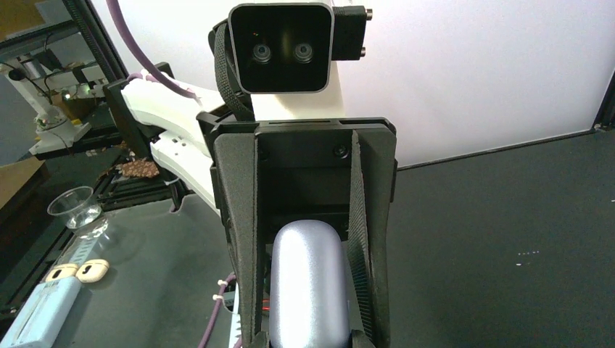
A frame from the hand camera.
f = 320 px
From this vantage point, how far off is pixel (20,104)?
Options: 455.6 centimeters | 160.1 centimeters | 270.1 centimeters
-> 270.1 centimeters
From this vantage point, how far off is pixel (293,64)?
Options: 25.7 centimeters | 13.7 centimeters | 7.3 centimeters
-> 13.7 centimeters
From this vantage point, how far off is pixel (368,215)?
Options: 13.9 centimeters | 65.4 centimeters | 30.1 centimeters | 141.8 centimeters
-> 13.9 centimeters
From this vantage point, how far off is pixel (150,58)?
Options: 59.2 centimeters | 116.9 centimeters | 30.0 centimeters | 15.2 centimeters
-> 59.2 centimeters
